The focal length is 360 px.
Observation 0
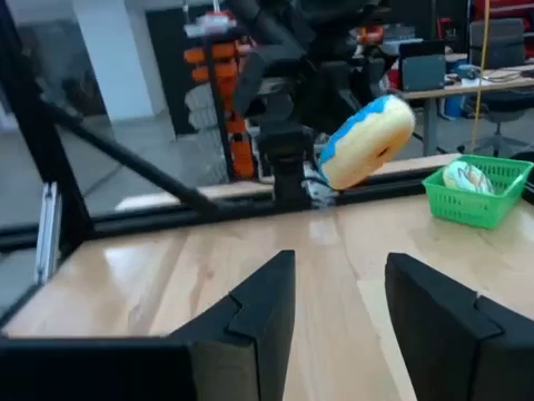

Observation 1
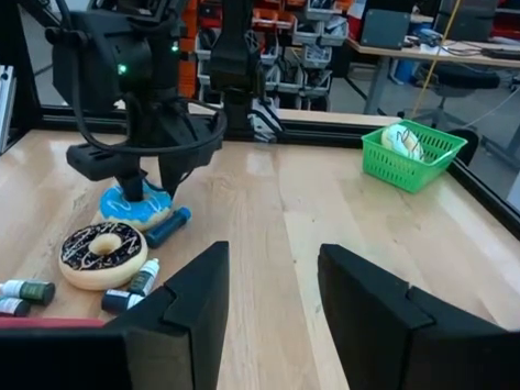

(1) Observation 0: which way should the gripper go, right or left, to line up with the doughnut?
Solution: right
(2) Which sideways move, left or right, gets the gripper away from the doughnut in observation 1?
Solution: right
